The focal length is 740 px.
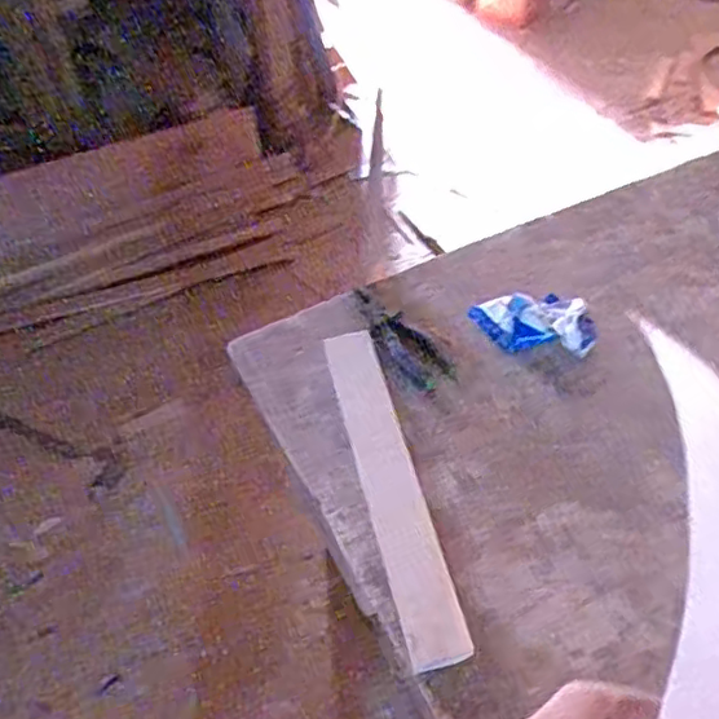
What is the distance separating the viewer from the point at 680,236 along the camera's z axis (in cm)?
94.0

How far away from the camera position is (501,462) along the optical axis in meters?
0.751

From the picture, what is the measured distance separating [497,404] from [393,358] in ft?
0.412

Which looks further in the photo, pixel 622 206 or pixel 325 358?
pixel 622 206

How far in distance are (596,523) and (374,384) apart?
0.870 feet

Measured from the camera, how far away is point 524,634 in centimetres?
63.5

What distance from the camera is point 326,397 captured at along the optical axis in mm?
798

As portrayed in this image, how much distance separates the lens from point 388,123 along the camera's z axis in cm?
227.4

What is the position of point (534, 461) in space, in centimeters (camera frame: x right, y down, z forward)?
(17.8, 10.3, 75.0)

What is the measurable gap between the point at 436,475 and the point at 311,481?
0.127 meters

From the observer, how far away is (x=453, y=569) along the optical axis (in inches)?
26.43

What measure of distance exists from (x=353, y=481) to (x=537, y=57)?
93.22 inches

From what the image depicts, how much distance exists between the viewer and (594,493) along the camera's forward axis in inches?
28.38

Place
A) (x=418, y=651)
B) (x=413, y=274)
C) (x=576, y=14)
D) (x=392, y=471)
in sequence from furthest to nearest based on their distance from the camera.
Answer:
(x=576, y=14) → (x=413, y=274) → (x=392, y=471) → (x=418, y=651)

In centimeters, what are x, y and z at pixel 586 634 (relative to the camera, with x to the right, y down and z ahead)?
(19.4, 23.5, 62.9)

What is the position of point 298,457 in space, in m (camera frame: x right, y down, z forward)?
(-0.065, 0.103, 0.774)

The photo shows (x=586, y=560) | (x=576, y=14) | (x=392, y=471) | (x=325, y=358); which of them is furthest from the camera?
(x=576, y=14)

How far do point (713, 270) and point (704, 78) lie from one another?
1.769m

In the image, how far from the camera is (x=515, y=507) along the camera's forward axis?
71.7cm

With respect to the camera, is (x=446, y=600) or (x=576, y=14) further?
(x=576, y=14)

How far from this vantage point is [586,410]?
2.578ft

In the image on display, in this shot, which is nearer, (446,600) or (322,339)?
(446,600)

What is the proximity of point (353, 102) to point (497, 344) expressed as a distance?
6.164 ft
